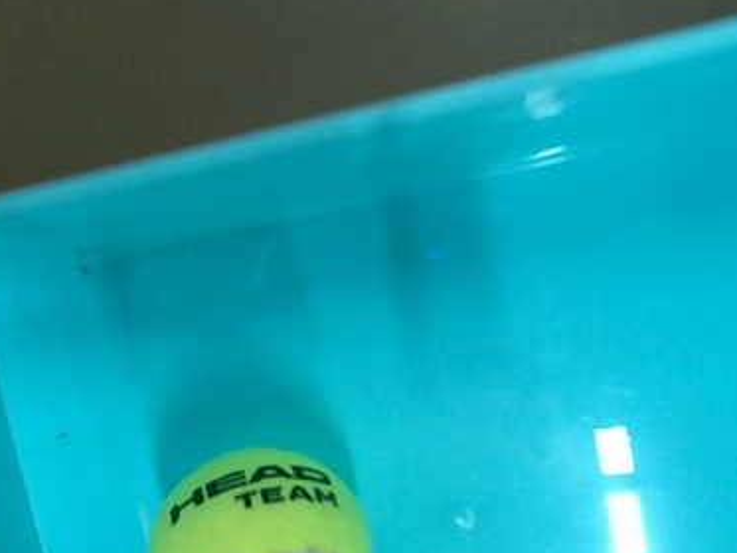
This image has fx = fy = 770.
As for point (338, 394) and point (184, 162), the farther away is point (338, 394).
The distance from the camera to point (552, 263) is 233 mm.
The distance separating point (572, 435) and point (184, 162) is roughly 151 mm.
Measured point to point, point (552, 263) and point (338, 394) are 78 mm apart.
